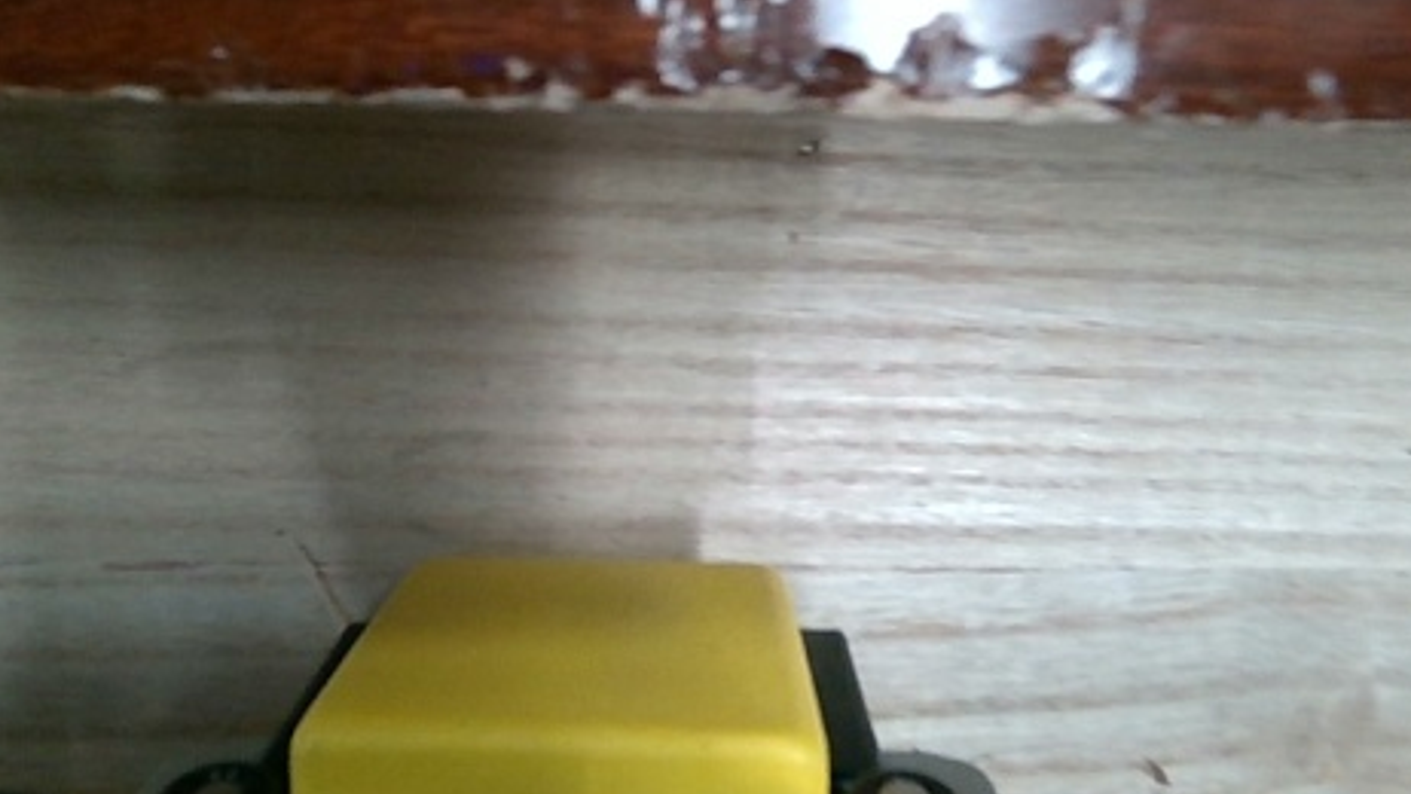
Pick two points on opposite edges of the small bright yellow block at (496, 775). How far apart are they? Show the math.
Physical span ≈ 5.0 cm
Edge pixels: (291, 775), (826, 775)
Apparent span = 826 − 291 = 535 px
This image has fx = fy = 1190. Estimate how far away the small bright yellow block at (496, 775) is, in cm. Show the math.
Depth = focal length × physical span / apparent span = 1190 × 5.0 / 535 = 11.1 cm
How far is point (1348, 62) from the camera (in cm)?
9.5
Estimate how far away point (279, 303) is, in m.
0.176
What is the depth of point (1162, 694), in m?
0.192
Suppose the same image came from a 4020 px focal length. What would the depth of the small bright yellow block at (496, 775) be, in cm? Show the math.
Depth = focal length × physical span / apparent span = 4020 × 5.0 / 535 = 37.6 cm
